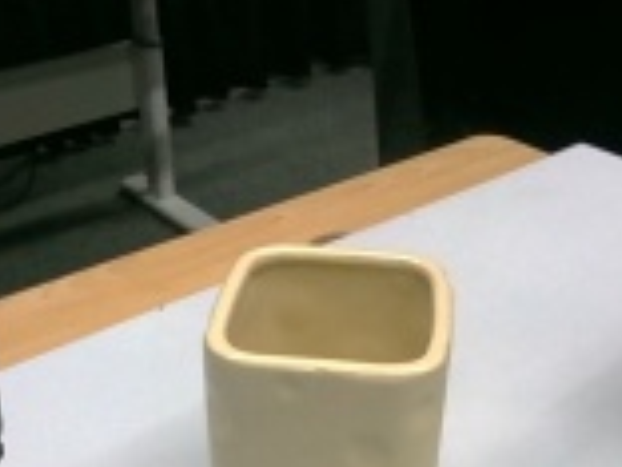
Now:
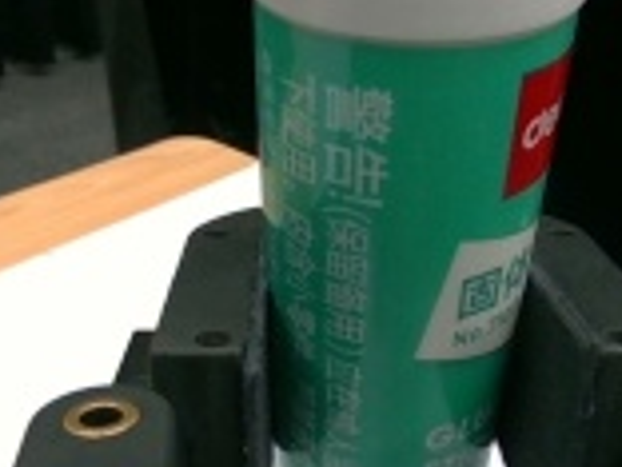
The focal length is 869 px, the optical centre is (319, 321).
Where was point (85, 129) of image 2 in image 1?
[338, 135]
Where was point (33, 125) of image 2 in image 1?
[292, 132]
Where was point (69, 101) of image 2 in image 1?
[322, 110]
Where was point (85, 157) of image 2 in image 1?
[339, 161]
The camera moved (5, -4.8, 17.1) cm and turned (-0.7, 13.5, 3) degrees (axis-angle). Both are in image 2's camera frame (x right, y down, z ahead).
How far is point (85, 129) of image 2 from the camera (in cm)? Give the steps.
Match in image 1: (338, 135)
Lens distortion: small
Corrected for the turn = (338, 135) rotated by (0.7, -13.5, -3) degrees = (120, 124)
Disparity in x = 120 - 85 = 35 px
Pixels from centre = 120 - 319 = -199 px
Depth = (focal length * move right - pixels from centre * move ahead) / disparity = (869 * 5 - (-199) * 17.1) / 35 = (4345 - (-3402.9)) / 35 = 7747.9 / 35 = 221.4 cm
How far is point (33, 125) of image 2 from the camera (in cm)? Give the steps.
Match in image 1: (292, 132)
Lens distortion: small
Corrected for the turn = (292, 132) rotated by (0.7, -13.5, -3) degrees = (71, 121)
Disparity in x = 71 - 33 = 38 px
Pixels from centre = 71 - 319 = -248 px
Depth = (focal length * move right - pixels from centre * move ahead) / disparity = (869 * 5 - (-248) * 17.1) / 38 = (4345 - (-4240.8)) / 38 = 8585.8 / 38 = 225.9 cm
